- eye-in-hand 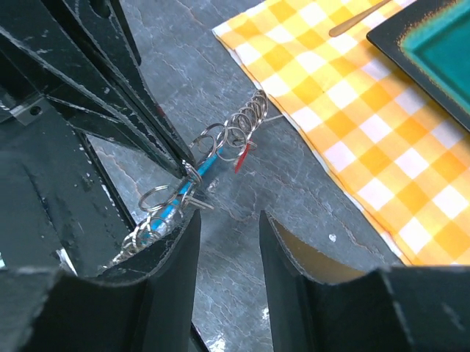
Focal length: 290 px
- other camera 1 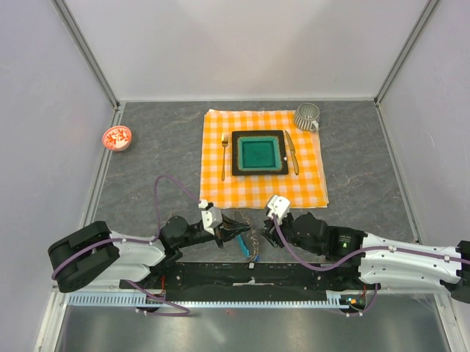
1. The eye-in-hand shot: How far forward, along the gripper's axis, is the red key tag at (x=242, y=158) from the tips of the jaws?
Around 12.4 centimetres.
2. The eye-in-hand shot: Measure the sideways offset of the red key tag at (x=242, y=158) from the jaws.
Right 1.1 centimetres.
